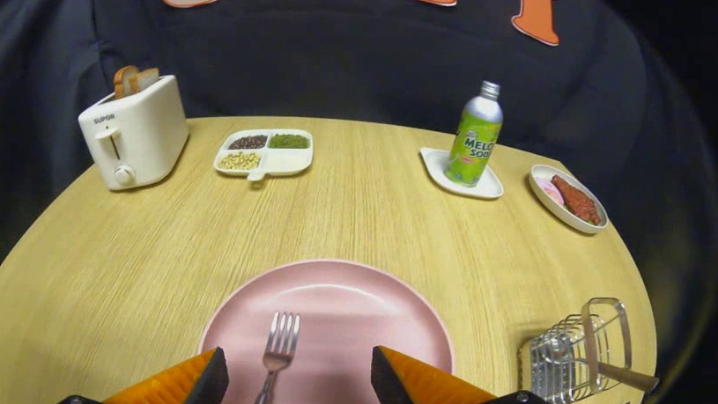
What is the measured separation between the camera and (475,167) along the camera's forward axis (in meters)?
0.434

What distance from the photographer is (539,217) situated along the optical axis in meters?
0.429

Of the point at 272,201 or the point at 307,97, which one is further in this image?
the point at 307,97

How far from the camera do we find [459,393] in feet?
0.282

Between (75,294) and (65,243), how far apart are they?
118mm

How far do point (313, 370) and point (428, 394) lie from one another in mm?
137

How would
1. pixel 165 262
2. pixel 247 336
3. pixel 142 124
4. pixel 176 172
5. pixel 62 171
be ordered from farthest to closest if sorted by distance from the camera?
pixel 62 171, pixel 176 172, pixel 142 124, pixel 165 262, pixel 247 336

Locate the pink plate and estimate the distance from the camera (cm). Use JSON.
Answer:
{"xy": [345, 306], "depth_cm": 24.5}

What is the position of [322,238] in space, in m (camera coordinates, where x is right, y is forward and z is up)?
(-0.041, 0.325, -0.048)

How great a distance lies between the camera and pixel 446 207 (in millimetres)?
411

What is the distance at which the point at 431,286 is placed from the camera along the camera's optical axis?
0.945ft

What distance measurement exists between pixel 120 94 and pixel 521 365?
66.1cm

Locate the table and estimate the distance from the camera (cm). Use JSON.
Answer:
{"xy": [124, 262], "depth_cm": 24.1}

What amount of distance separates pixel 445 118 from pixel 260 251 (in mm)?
615

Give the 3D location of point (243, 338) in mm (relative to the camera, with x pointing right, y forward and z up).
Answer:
(-91, 198, -128)

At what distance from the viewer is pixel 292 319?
0.738 feet

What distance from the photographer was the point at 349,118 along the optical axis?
724 millimetres

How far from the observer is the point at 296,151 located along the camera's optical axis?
0.458m

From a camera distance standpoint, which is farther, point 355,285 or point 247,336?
point 355,285
